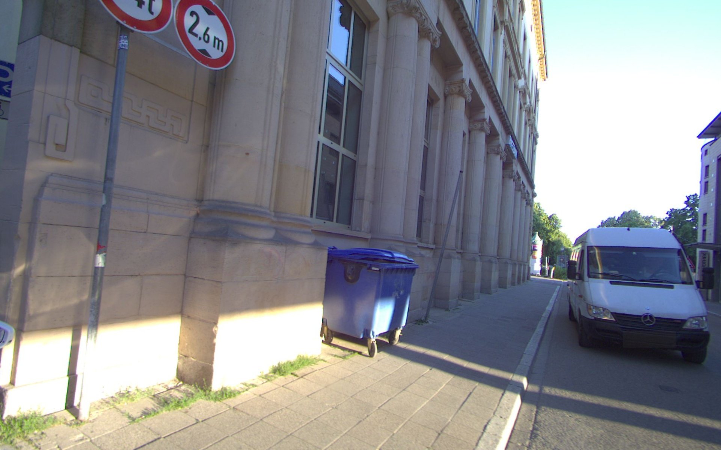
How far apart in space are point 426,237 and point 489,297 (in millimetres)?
6043

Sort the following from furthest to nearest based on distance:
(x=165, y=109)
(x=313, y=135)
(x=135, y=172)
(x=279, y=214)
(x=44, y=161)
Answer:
(x=313, y=135) > (x=279, y=214) > (x=165, y=109) > (x=135, y=172) > (x=44, y=161)

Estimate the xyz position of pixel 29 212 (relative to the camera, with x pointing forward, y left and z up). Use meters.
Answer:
(2.51, 2.25, 0.15)

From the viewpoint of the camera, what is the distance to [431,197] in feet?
32.6

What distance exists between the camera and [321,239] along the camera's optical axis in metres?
5.42

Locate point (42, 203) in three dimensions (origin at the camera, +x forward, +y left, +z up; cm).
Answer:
(253, 218, 21)

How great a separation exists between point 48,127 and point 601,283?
27.6 feet

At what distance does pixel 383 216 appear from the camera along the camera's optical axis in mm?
6725

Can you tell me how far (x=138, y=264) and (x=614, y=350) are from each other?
8487 millimetres

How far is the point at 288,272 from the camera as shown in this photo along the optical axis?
157 inches

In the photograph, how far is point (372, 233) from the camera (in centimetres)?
684

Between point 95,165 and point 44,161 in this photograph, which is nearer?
point 44,161

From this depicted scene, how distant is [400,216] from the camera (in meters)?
6.83

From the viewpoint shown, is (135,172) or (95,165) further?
(135,172)

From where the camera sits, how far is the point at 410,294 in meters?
5.55

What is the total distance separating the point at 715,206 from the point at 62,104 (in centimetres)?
3481

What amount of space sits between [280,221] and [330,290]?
54.2 inches

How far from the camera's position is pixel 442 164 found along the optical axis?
10166 mm

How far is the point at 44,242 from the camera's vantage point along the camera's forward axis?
2513mm

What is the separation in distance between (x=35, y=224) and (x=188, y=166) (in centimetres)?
132

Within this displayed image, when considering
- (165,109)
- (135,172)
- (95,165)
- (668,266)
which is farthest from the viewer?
(668,266)

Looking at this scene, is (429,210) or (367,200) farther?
(429,210)

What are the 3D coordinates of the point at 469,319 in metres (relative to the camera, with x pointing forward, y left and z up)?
(8.98, -2.60, -1.97)
